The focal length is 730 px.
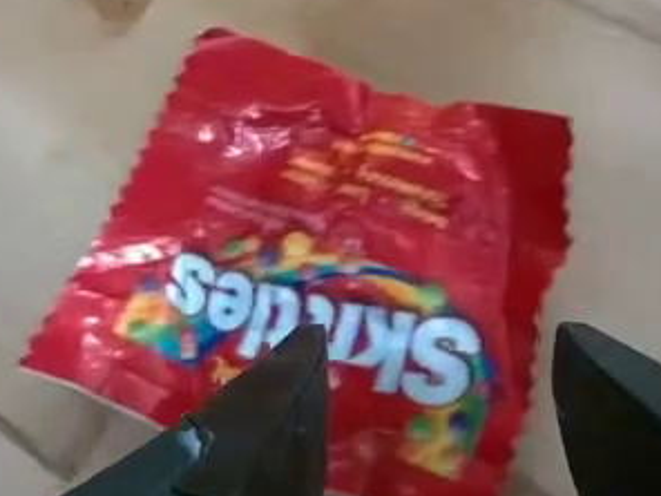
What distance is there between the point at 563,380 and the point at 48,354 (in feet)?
0.287

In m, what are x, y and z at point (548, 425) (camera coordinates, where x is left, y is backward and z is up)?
(-0.037, -0.120, -0.030)

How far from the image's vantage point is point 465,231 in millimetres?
121

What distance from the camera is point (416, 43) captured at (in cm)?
14.1

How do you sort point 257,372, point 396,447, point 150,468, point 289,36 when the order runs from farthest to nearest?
point 289,36, point 396,447, point 257,372, point 150,468

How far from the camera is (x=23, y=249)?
148 millimetres

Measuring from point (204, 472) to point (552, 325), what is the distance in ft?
0.252

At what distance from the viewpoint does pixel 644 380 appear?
0.081 metres

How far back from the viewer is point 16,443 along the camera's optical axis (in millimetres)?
139

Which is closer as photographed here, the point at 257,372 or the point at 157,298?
the point at 257,372

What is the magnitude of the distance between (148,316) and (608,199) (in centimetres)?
8.4

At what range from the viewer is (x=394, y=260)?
4.85 inches

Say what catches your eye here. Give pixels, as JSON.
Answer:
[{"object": "red packet", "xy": [329, 309]}]

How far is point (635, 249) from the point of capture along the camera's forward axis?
4.84 inches

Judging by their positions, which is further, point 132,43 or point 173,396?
point 132,43

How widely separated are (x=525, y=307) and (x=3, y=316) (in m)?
0.099

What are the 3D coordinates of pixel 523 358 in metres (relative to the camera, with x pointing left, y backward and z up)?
(-0.031, -0.114, -0.018)

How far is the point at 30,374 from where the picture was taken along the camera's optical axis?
0.142 metres
